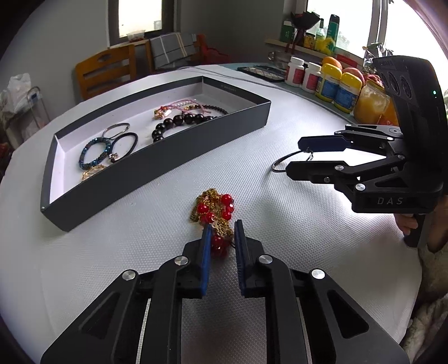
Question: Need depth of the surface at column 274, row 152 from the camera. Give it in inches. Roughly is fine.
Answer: Around 8 in.

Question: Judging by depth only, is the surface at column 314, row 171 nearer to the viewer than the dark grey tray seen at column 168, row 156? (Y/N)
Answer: Y

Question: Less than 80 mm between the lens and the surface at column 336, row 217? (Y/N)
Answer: N

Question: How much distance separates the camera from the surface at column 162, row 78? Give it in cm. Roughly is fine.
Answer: The depth is 41 cm.

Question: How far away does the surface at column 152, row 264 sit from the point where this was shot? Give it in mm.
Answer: Around 111 mm.

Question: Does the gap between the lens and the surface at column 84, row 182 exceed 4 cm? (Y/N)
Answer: Y

